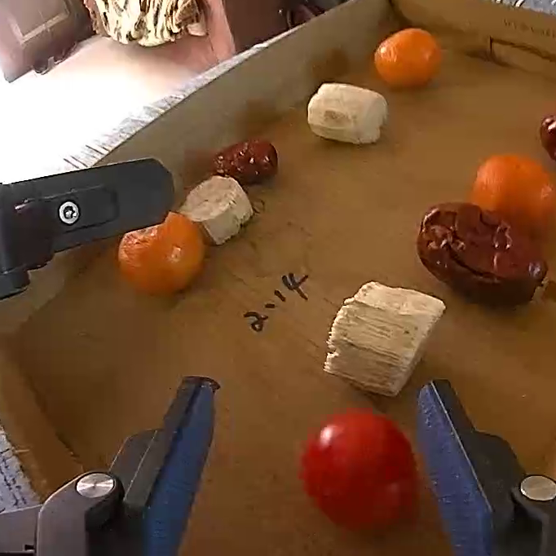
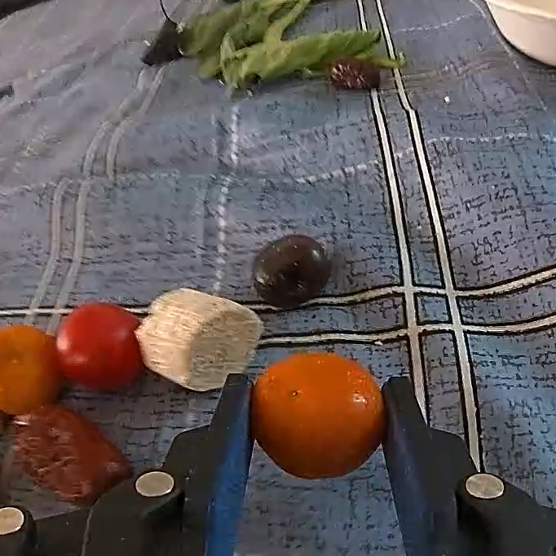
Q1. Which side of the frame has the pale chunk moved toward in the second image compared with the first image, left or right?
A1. left

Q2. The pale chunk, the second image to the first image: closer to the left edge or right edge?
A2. right edge

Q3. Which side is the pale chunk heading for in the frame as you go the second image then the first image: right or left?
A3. right

